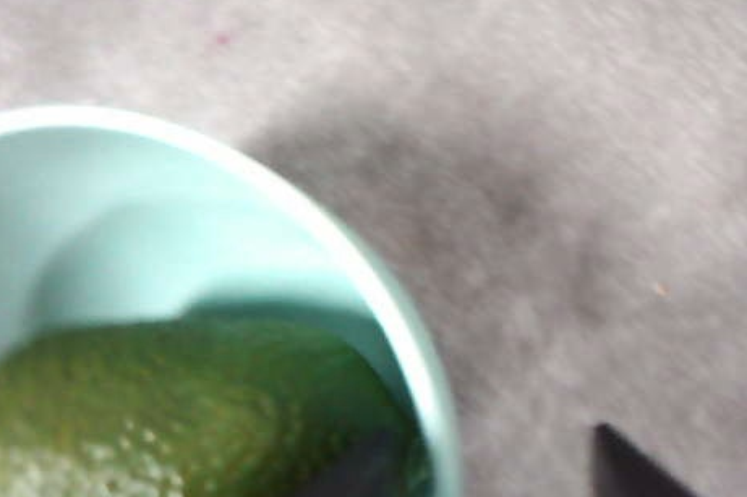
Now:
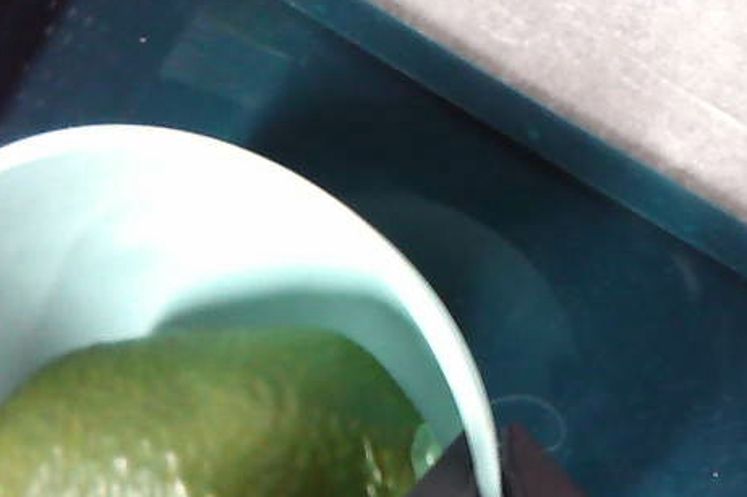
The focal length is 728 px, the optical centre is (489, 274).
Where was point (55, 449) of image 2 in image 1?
moved
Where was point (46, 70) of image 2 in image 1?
out of view
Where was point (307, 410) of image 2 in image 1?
moved
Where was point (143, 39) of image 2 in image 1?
out of view
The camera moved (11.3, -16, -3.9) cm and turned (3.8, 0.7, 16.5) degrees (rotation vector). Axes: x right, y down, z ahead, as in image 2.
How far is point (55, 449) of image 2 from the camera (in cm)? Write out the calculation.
Same point in image 1: it moved, so can't triangulate
Depth by eye: about 12.3 cm
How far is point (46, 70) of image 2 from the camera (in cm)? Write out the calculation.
Same point in image 1: out of view, so can't triangulate
Depth by eye: about 18.4 cm
